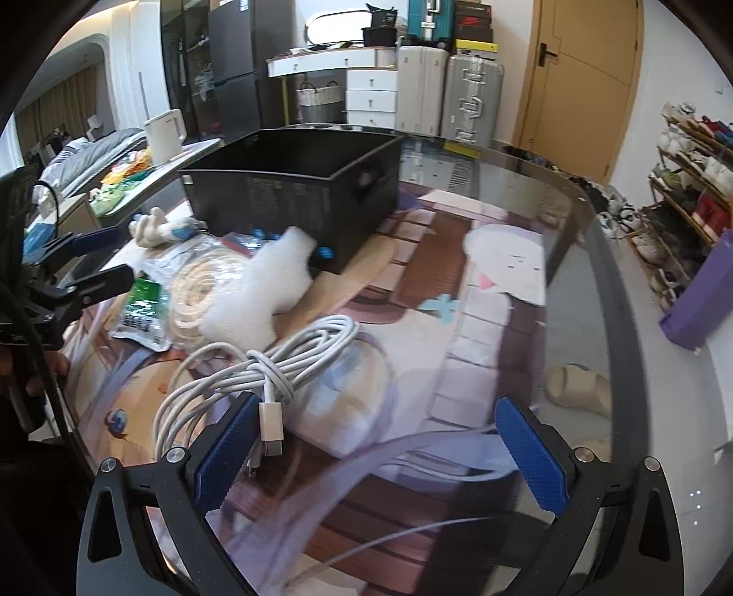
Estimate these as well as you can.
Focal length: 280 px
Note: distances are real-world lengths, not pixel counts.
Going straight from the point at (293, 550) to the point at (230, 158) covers 33.0 centimetres.
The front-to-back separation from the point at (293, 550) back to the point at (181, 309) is 5.4 centimetres.
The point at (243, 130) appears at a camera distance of 178.0 centimetres.
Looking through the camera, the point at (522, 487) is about 11.0 centimetres away.
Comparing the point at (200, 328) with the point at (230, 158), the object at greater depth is the point at (230, 158).
